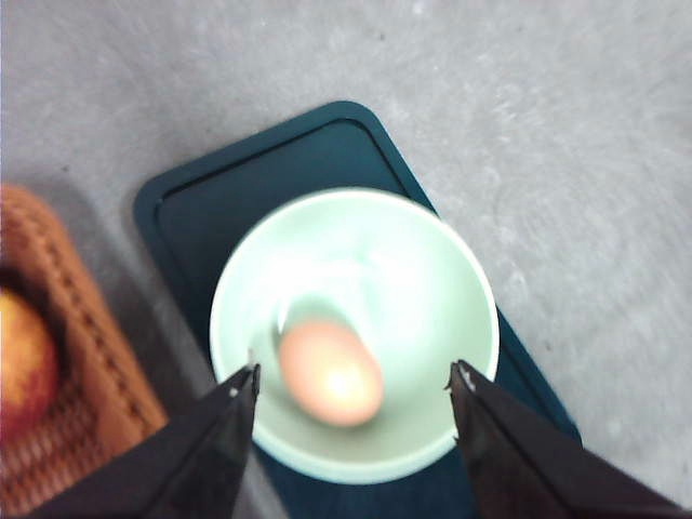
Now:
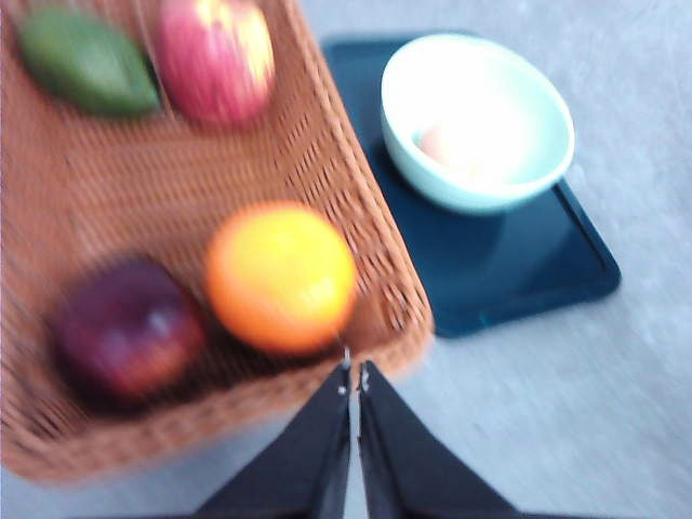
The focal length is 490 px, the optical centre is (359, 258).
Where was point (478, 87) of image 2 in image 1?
[365, 226]
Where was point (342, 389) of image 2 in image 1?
on the gripper
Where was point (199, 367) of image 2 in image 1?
out of view
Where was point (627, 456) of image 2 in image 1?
out of view
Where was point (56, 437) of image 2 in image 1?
out of view
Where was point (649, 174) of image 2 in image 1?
[610, 250]
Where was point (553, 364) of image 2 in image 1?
out of view
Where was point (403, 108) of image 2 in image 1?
[267, 304]
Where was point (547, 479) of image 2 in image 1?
out of view
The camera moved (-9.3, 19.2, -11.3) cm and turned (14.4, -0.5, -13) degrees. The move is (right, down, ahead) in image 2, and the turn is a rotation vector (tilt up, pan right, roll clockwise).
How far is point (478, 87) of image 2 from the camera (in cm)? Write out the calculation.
Match in image 1: (365, 226)
Lens distortion: small
Without the rotation = (365, 226) rotated by (-14.4, 0.5, 13) degrees = (362, 352)
Parallax in y = 352 − 87 = 265 px
Pixels from centre = 352 − 258 = 94 px
Depth = (focal length × move down − pixels from centre × move ahead) / parallax = (490 × 19.2 − 94 × (-11.3)) / 265 = (9408 − (-1062.2)) / 265 = 10470.2 / 265 = 39.5 cm
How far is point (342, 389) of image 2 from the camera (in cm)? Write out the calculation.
Match in image 1: it moves with the camera, so can't triangulate
Depth ≈ 10.8 cm
